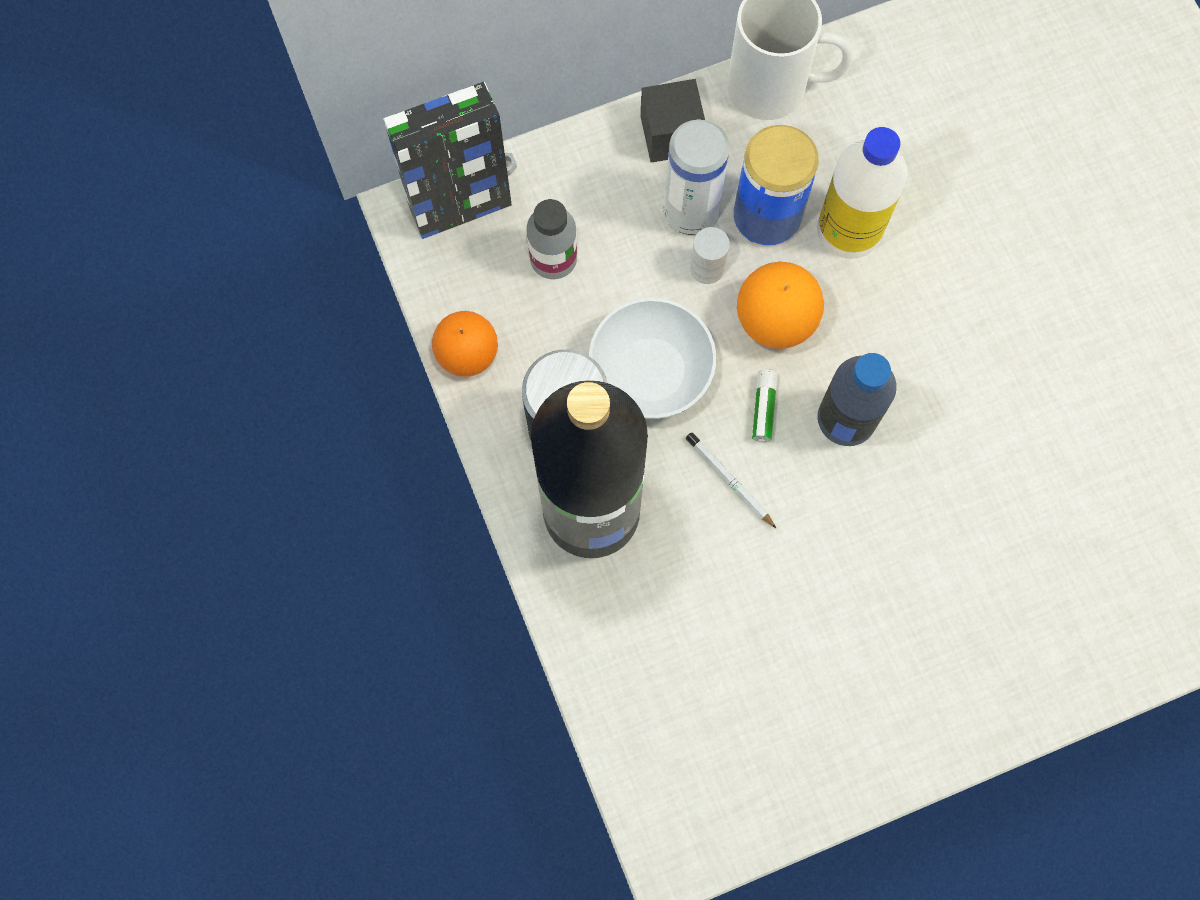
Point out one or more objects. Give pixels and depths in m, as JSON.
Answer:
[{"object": "can", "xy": [695, 176], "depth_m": 1.253}, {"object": "box", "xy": [451, 159], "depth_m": 1.253}]

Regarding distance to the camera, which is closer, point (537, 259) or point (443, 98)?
point (443, 98)

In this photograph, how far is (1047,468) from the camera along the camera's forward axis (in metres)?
1.305

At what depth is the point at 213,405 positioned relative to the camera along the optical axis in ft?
6.556

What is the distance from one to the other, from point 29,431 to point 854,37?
1251mm

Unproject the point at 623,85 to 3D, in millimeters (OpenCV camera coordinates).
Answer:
(35, -537, 2098)

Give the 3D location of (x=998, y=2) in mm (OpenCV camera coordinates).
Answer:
(404, -454, 1445)

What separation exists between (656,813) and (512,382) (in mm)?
411

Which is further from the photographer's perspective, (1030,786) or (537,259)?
(1030,786)

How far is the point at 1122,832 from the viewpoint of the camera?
1.831 meters

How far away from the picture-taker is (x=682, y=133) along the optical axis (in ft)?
4.114

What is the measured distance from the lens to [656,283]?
135.8 centimetres

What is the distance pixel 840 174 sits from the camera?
1.256m

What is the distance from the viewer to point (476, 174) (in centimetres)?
129.6

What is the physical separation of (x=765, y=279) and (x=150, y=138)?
3.960 ft

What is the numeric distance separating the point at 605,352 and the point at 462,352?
0.442 feet

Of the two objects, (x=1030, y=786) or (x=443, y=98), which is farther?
(x=1030, y=786)

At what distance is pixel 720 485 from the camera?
51.23 inches
